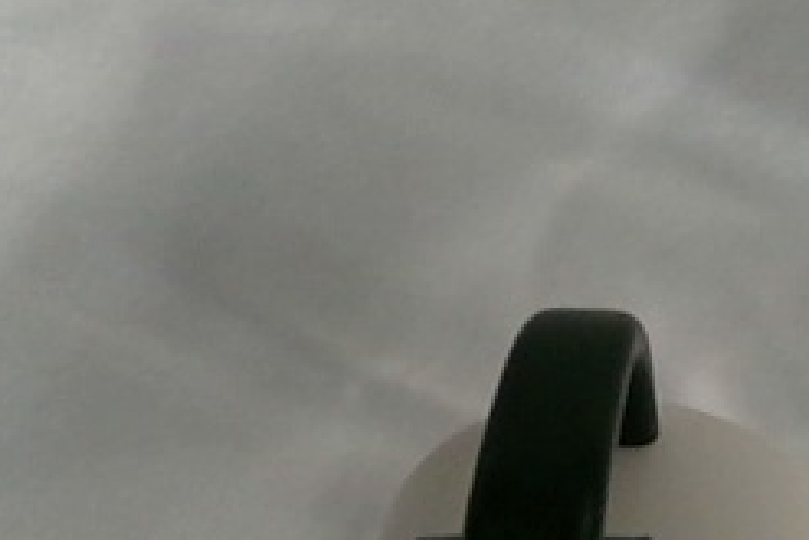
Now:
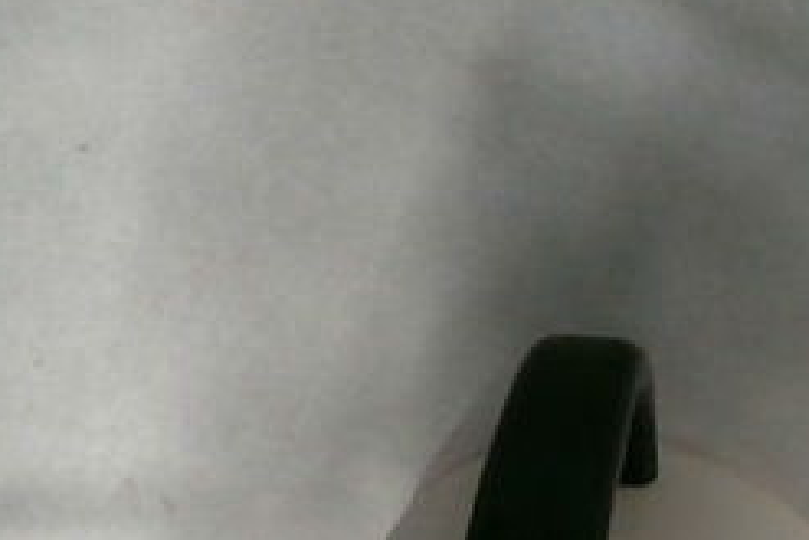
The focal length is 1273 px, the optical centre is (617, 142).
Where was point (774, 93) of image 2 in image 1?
[262, 361]
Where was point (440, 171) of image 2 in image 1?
[28, 375]
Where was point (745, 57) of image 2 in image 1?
[246, 338]
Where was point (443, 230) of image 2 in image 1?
[24, 412]
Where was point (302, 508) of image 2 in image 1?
out of view
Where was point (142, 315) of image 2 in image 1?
out of view
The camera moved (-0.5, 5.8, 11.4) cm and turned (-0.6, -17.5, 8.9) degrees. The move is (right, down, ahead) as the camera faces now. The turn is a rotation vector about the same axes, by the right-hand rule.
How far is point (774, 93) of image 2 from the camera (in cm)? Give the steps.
In image 1: (262, 361)
Lens distortion: small
Without the rotation = (262, 361) rotated by (0.6, 17.5, -8.9) degrees = (694, 361)
Disparity in y = 361 − 93 = 268 px
Pixels from centre = 361 − 142 = 219 px
Depth = (focal length × move down − pixels from centre × move ahead) ÷ disparity = (1273 × 5.8 − 219 × 11.4) ÷ 268 = (7383.4 − 2496.6) ÷ 268 = 4886.8 ÷ 268 = 18.2 cm
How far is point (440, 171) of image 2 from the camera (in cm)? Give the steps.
In image 1: (28, 375)
Lens distortion: small
Without the rotation = (28, 375) rotated by (0.6, 17.5, -8.9) degrees = (490, 395)
Disparity in y = 395 − 171 = 224 px
Pixels from centre = 395 − 142 = 253 px
Depth = (focal length × move down − pixels from centre × move ahead) ÷ disparity = (1273 × 5.8 − 253 × 11.4) ÷ 224 = (7383.4 − 2884.2) ÷ 224 = 4499.2 ÷ 224 = 20.1 cm
